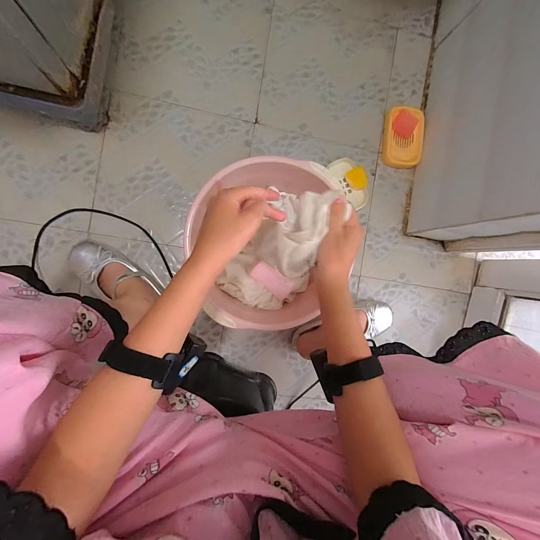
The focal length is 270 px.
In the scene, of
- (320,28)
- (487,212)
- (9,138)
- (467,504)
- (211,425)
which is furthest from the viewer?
(320,28)

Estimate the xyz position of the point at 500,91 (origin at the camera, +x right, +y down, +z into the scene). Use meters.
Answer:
(0.389, -0.302, 0.453)

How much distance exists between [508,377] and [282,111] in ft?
2.05

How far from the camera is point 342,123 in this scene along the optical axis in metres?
0.63

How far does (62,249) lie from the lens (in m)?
0.54

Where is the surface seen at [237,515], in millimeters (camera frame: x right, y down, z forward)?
(-32, 245, 268)

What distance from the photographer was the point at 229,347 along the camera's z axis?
0.60 meters

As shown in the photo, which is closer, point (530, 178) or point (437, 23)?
point (530, 178)

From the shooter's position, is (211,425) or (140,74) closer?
(211,425)

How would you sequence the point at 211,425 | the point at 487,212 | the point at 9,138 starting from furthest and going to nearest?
the point at 9,138, the point at 487,212, the point at 211,425

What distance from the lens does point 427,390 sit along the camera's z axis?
0.35 metres

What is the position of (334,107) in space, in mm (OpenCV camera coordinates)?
(149, -378, 622)

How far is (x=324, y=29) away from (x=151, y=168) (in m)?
0.50

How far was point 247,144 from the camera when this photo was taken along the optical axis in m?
0.59

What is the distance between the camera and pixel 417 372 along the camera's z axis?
37.5 centimetres

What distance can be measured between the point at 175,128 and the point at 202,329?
1.437ft

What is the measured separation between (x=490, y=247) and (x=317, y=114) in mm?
463

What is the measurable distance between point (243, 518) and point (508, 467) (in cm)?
26.0

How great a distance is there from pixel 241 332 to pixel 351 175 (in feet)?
1.44

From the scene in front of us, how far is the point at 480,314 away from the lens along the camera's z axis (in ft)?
2.09

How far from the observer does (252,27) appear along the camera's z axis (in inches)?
23.09

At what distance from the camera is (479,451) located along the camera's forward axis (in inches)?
10.63

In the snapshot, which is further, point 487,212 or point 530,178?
point 487,212
